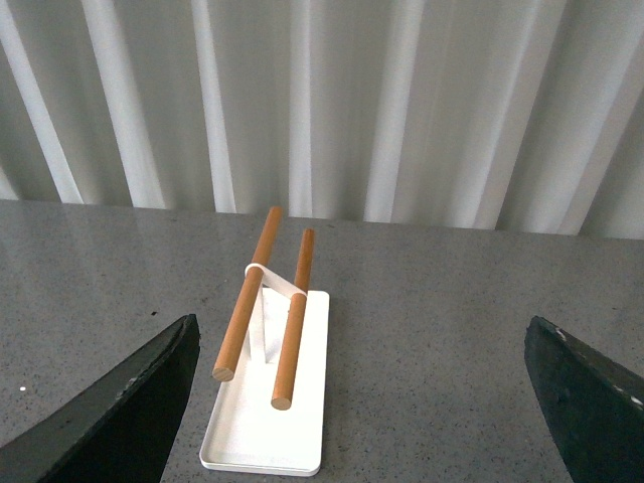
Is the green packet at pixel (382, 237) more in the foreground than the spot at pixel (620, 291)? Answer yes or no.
This photo doesn't show any green packet.

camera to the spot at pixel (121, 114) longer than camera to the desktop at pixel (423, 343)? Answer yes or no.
Yes

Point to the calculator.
This image doesn't seem to have a calculator in it.

